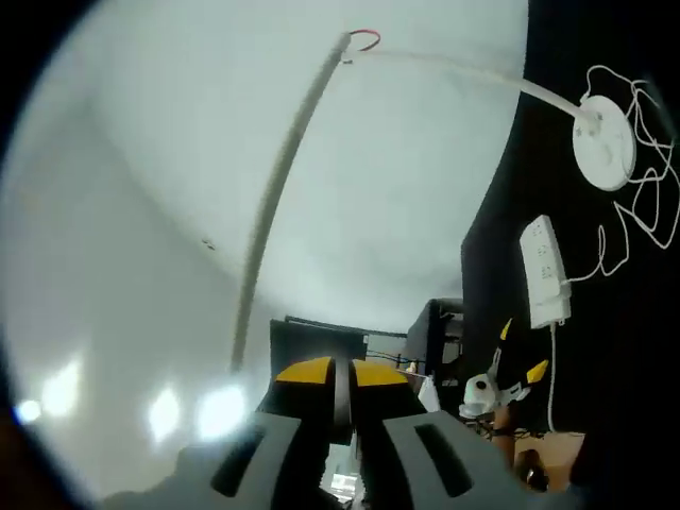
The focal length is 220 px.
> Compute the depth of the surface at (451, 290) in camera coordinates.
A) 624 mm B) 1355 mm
B) 1355 mm
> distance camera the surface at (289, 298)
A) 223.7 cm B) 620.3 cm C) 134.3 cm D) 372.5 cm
A) 223.7 cm
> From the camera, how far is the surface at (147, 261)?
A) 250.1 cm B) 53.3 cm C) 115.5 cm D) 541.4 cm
C) 115.5 cm
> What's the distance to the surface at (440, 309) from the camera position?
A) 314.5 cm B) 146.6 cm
B) 146.6 cm
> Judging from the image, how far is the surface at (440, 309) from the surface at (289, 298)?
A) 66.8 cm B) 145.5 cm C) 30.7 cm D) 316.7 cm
B) 145.5 cm
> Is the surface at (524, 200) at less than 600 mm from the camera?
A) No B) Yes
B) Yes
